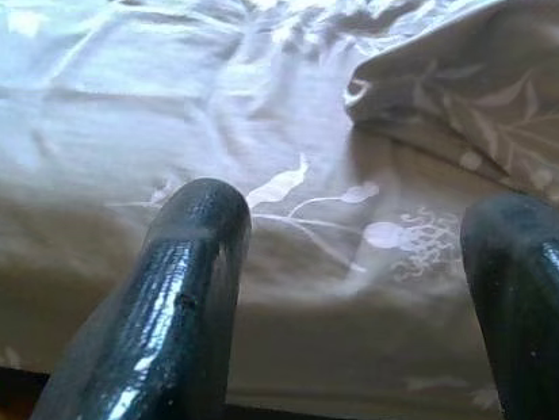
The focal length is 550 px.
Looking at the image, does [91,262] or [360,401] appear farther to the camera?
[360,401]

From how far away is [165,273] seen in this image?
68mm

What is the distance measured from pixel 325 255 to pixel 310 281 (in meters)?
0.021

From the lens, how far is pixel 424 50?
1.329 ft

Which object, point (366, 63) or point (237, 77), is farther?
point (237, 77)

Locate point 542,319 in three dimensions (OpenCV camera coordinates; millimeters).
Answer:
(34, 14, 68)

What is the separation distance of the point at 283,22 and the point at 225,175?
0.188 meters

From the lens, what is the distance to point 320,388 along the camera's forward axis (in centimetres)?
45.8

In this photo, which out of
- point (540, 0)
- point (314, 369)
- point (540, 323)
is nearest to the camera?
point (540, 323)

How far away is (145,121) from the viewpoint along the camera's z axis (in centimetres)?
44.6

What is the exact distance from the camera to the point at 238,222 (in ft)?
0.297

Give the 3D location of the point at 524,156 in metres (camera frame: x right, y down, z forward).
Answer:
(0.185, -0.040, 0.394)

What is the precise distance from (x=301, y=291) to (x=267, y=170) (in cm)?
9.8

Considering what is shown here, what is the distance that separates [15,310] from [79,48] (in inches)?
9.04

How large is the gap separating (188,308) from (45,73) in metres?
0.467

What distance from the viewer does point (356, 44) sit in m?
0.507

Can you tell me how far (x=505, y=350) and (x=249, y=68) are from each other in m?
0.432

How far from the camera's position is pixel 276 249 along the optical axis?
39.3cm

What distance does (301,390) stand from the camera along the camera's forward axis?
46.6 cm

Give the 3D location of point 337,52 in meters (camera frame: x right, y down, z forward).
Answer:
(0.055, -0.147, 0.499)

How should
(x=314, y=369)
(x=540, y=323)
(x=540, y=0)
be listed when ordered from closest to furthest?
(x=540, y=323), (x=540, y=0), (x=314, y=369)

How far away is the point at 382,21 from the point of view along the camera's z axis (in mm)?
525

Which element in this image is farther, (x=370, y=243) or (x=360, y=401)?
(x=360, y=401)
